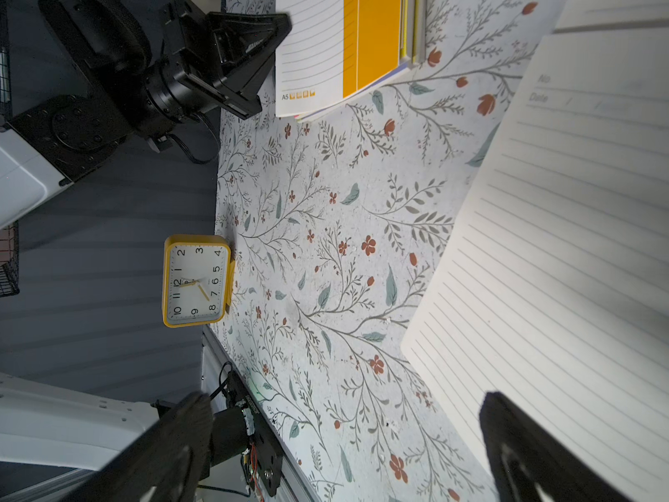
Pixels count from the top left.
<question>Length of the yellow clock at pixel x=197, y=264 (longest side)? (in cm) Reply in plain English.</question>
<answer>Probably 15.3 centimetres.</answer>
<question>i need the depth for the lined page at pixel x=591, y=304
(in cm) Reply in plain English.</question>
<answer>13.7 centimetres from the camera.</answer>
